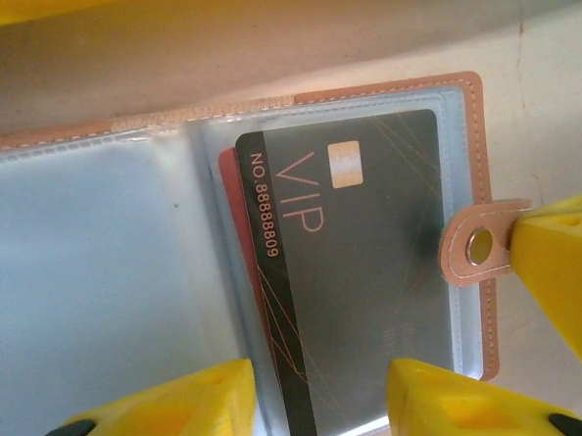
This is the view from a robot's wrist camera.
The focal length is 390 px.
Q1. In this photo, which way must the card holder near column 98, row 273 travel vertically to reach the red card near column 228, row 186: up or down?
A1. Up.

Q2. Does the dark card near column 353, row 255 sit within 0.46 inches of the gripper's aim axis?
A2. No.

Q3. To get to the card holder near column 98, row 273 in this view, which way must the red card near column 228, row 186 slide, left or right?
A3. Left.

